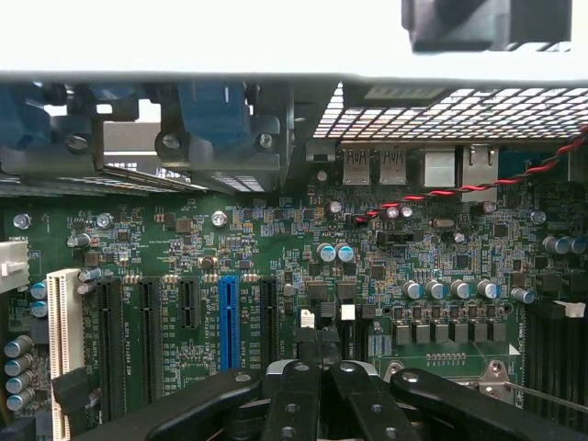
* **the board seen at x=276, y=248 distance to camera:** 19.1 centimetres.
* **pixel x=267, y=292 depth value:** 18.3 centimetres.
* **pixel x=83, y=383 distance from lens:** 17.4 centimetres.
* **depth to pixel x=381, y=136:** 15.1 centimetres.
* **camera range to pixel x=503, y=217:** 19.5 centimetres.
